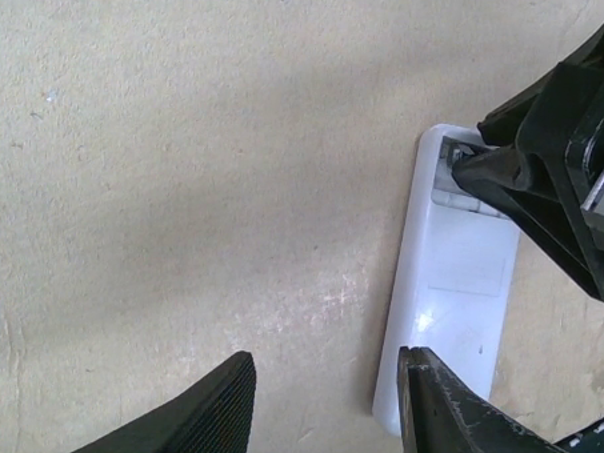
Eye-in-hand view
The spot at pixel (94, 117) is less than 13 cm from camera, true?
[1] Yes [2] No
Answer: [2] No
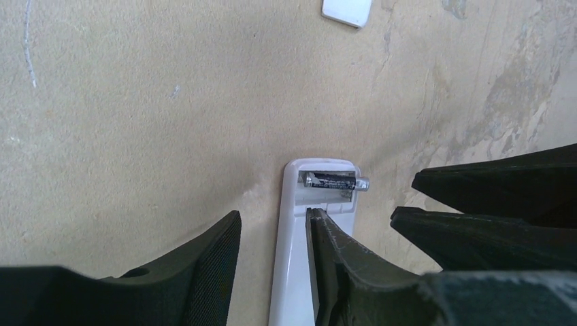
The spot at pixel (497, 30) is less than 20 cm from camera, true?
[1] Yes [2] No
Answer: [2] No
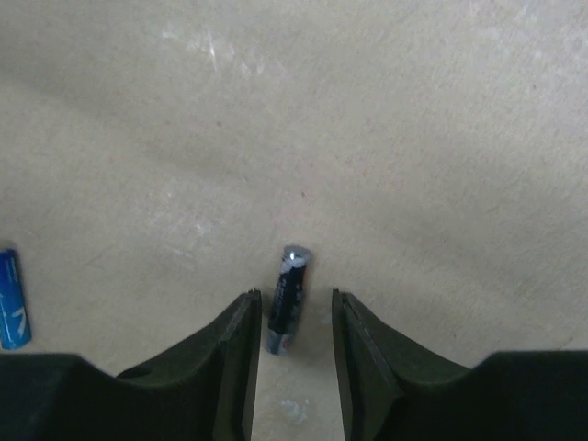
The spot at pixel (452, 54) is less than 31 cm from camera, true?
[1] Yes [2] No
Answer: [1] Yes
